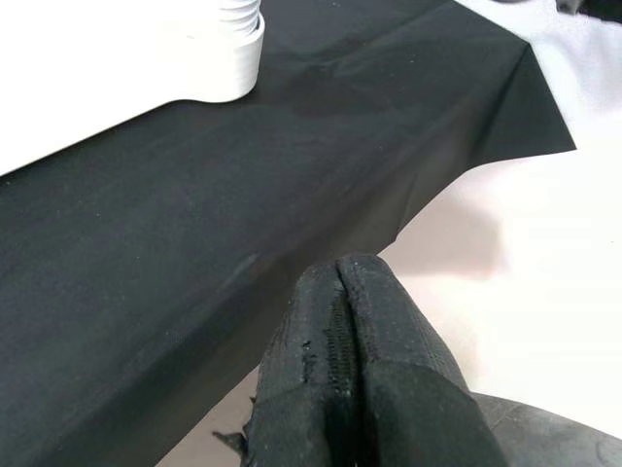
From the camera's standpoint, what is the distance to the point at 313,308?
7.3 centimetres

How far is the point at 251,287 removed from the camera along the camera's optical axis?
214 millimetres

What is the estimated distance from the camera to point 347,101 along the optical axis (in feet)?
0.967

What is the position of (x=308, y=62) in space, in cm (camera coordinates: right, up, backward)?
(-0.5, 13.6, -31.1)

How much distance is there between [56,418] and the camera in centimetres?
15.9

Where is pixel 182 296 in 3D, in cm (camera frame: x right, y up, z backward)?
(-6.6, -3.1, -19.6)

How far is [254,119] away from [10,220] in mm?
149

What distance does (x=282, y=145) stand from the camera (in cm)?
25.8

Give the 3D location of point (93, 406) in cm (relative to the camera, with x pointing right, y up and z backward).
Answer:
(-9.3, -7.2, -16.5)

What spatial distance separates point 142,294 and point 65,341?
3.7 cm

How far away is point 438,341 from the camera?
6.8 centimetres

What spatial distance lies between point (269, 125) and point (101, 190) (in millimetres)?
111

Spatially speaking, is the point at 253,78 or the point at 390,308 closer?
the point at 390,308

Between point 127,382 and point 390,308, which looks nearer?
point 390,308

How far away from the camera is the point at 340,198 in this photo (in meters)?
0.253

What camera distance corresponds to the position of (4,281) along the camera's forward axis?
7.20 inches

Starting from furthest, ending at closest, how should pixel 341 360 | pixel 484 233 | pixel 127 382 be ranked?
pixel 484 233 > pixel 127 382 > pixel 341 360

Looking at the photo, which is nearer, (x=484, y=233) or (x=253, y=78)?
(x=253, y=78)

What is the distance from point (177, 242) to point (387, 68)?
23.1 cm

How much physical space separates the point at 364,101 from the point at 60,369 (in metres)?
0.253

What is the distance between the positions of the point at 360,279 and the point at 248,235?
150 mm

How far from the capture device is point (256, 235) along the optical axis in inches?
8.79

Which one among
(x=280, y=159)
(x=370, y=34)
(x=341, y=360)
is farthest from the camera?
(x=370, y=34)
